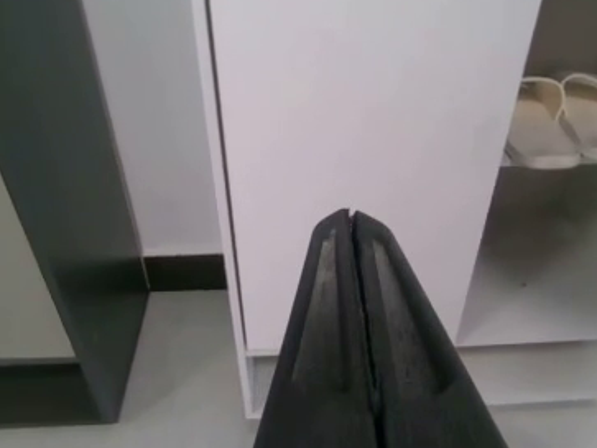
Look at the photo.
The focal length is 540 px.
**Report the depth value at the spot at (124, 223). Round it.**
~80 cm

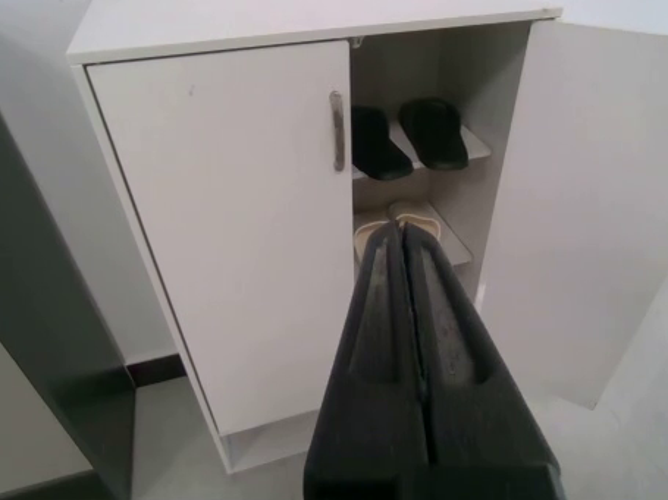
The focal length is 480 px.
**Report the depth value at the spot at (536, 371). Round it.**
~83 cm

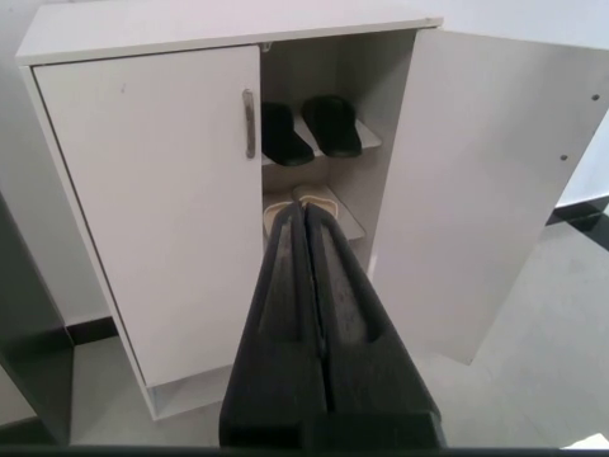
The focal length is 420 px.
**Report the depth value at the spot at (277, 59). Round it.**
~79 cm

